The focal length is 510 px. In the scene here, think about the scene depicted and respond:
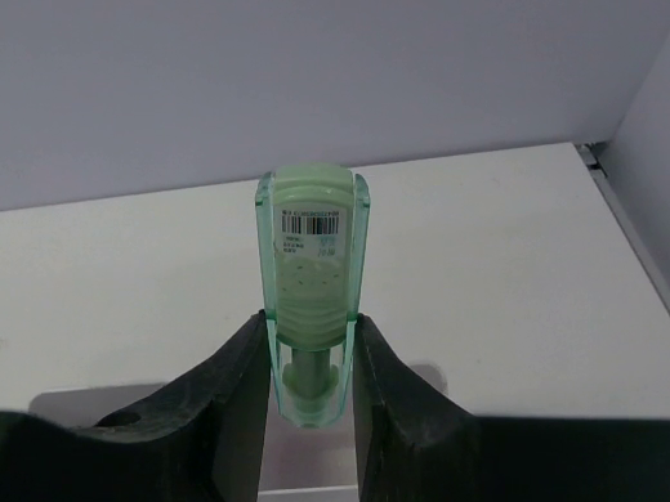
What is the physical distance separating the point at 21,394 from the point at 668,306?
0.51 meters

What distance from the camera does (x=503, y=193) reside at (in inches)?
18.22

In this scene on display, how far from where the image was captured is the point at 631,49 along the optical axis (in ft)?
1.37

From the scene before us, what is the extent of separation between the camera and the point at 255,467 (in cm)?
11.0

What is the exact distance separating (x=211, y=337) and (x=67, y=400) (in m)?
0.16

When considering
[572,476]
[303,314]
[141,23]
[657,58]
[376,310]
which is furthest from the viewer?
[657,58]

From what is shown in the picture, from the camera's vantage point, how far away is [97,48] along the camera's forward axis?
1.168 ft

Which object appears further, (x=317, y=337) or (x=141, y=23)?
(x=141, y=23)

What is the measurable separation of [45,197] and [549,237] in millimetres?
457

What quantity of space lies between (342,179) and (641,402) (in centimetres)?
33.2

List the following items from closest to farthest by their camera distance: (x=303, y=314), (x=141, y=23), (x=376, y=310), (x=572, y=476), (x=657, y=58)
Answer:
(x=572, y=476), (x=303, y=314), (x=141, y=23), (x=376, y=310), (x=657, y=58)

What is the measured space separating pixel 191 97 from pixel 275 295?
1.027 ft

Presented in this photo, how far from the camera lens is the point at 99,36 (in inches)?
13.75

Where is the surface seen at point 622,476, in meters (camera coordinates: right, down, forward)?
(0.018, 0.014, 0.031)

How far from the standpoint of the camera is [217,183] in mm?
485

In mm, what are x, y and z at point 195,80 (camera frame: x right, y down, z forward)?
(-107, -131, 389)

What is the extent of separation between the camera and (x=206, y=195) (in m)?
0.48

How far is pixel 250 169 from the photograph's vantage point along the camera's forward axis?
0.47 m

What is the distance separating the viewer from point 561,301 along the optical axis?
0.40m

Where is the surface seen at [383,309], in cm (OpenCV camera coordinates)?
(3.8, 4.6, 39.9)

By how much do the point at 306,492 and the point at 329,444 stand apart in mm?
119

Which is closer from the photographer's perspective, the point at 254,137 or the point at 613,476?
the point at 613,476

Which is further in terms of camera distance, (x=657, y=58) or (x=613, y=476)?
(x=657, y=58)
